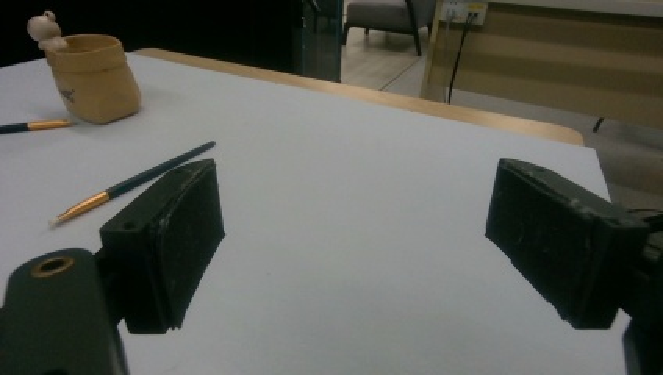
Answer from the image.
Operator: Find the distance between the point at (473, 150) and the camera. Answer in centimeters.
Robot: Estimated at 34.2 cm.
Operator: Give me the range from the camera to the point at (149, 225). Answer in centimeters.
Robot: It's roughly 6.7 cm from the lens.
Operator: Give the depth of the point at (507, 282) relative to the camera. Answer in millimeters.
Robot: Estimated at 208 mm.
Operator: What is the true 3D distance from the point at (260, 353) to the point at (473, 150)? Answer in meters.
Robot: Roughly 0.275 m.
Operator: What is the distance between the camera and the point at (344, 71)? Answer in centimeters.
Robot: I'd estimate 281.2 cm.
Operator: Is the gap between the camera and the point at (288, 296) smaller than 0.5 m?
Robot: yes
